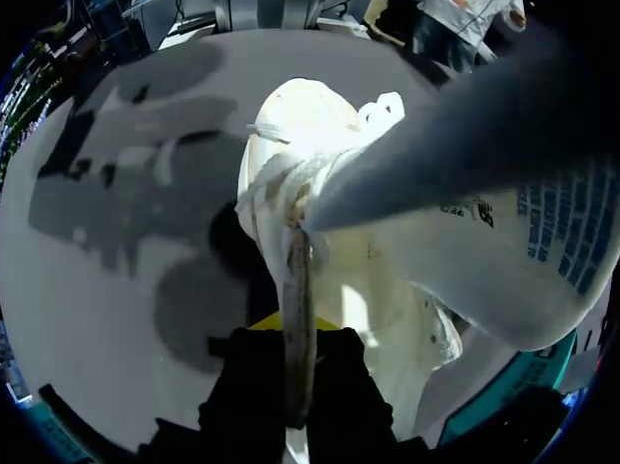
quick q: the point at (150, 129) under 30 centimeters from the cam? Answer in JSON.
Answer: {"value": true}
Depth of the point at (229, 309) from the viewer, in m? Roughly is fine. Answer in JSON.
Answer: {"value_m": 0.15}
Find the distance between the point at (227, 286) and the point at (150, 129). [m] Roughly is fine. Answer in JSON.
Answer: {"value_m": 0.18}
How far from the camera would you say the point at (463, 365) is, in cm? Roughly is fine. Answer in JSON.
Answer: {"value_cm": 18}
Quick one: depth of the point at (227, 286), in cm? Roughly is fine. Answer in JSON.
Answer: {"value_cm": 15}
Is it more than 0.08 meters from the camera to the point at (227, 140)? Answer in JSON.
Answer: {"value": true}
